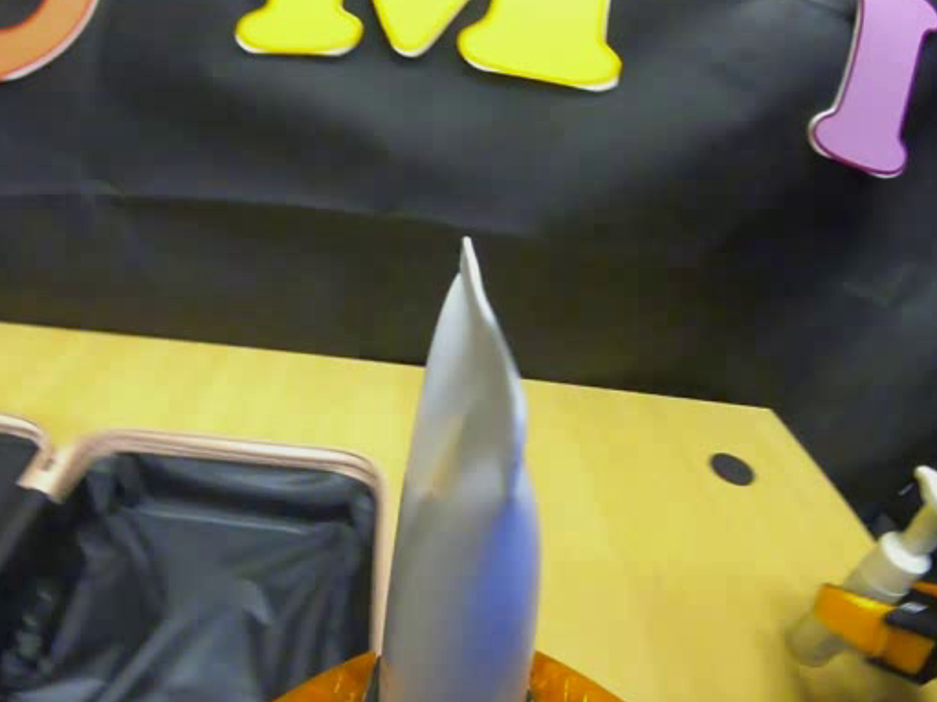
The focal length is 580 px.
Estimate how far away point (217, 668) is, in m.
0.27
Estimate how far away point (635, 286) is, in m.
0.52
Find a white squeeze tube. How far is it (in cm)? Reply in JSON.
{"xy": [457, 635], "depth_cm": 8.9}
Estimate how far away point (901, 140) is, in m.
0.41
